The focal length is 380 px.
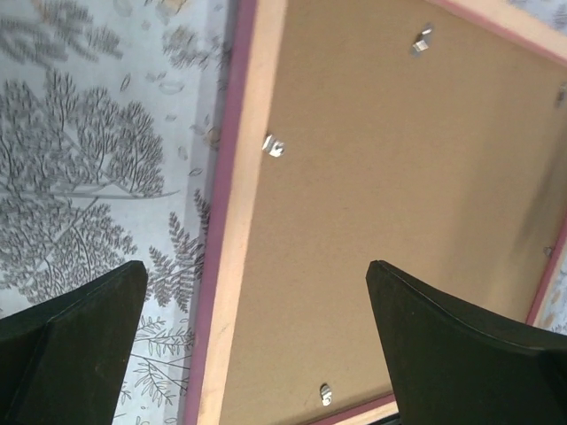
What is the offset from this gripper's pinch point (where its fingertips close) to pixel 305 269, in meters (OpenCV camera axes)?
(0.024, 0.017, 0.098)

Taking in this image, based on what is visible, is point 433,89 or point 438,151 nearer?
point 433,89

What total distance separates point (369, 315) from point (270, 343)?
0.301ft

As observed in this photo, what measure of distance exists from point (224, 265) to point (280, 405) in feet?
0.43

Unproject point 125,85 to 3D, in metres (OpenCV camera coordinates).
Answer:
(-0.071, -0.057, 0.167)

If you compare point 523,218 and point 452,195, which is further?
point 523,218

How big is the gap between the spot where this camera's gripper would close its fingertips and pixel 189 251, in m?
0.07

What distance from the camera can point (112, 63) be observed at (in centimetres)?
16.2

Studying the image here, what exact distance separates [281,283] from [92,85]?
0.494ft

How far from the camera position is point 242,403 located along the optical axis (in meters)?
0.25

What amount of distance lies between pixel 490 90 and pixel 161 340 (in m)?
0.30

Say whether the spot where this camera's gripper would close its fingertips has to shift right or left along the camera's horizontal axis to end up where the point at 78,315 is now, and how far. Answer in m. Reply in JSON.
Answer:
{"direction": "left", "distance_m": 0.040}

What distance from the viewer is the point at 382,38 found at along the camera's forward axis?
228 millimetres

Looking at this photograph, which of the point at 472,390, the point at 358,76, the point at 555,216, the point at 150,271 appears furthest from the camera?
the point at 555,216

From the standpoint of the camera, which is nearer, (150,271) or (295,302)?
(150,271)

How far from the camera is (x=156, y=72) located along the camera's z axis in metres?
0.17

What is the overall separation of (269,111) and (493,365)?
0.16 meters

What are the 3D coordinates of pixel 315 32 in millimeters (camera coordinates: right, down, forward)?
(17, -95, 201)

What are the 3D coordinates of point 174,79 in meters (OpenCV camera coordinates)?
(-0.052, -0.063, 0.178)

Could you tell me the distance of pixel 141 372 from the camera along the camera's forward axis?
214 mm

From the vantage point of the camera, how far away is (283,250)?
0.23 metres

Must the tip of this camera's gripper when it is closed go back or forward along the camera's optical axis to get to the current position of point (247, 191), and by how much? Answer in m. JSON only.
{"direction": "forward", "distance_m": 0.056}

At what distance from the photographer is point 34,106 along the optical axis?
0.15m

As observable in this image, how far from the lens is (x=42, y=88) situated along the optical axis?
5.91 inches

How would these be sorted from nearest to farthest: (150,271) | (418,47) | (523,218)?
(150,271)
(418,47)
(523,218)

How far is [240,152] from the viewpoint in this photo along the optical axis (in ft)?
0.64

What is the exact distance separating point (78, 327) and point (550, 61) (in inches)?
16.04
